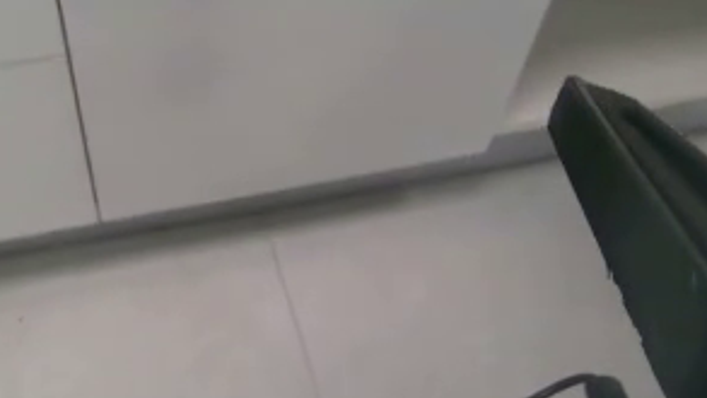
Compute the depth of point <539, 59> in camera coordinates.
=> Its depth is about 89.1 centimetres.
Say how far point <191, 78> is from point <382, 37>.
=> About 15.2 centimetres apart.
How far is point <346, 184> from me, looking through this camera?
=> The camera is 88.9 centimetres from point <346, 184>.
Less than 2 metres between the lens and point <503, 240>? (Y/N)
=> Y.
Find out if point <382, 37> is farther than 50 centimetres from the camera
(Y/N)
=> Y.
